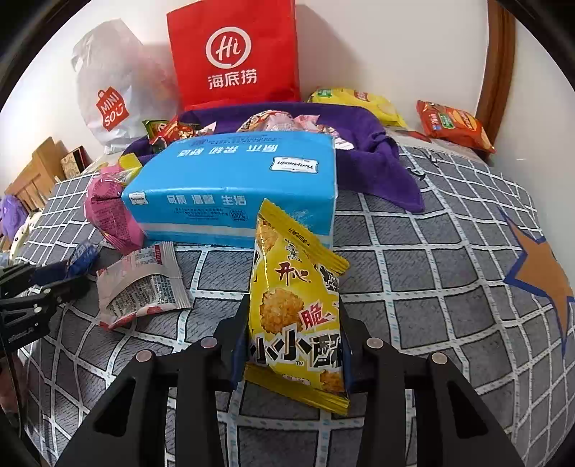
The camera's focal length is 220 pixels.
Find out if point (361,202) is farther than 30 cm from the camera
Reply YES or NO.

NO

Between the yellow foil rice-cracker bag at (298,316) and the blue tissue pack at (234,187), what's the distance?

7.7 cm

please estimate depth for the yellow foil rice-cracker bag at (298,316)

8.4 cm

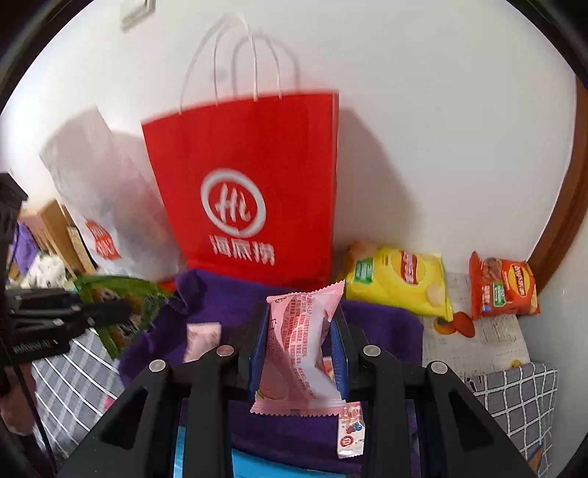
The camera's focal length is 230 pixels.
Find out if point (323,149) is farther than 30 cm from the camera
Reply YES or NO.

NO

Between point (137,153) and the yellow crisp packet at (401,283), what's the distance?

47.0 cm

please estimate depth for the yellow crisp packet at (401,283)

29.7 cm

